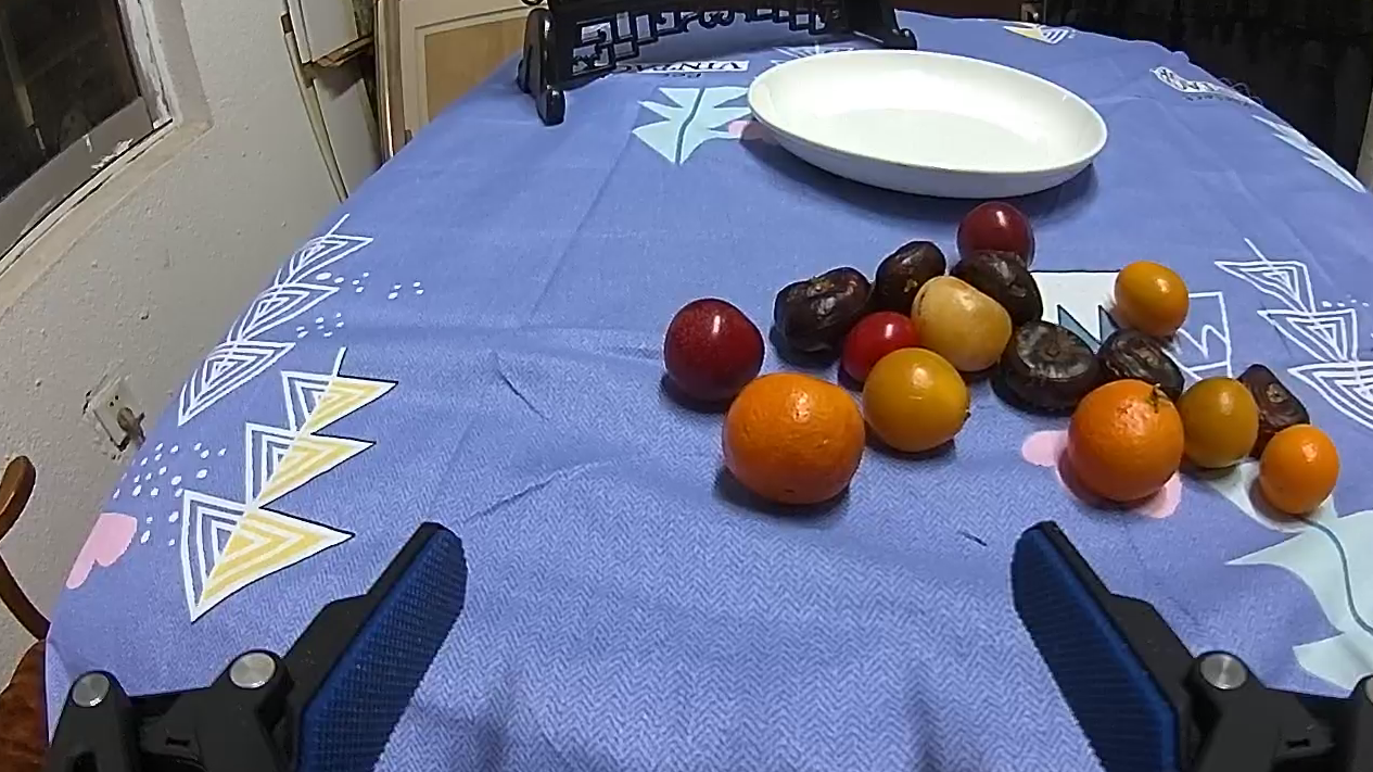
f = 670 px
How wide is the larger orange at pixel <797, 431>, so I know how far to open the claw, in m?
0.04 metres
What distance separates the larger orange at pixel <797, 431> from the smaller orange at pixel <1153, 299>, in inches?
8 inches
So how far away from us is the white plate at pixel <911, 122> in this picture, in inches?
19 inches
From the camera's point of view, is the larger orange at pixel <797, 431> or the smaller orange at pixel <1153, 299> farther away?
the smaller orange
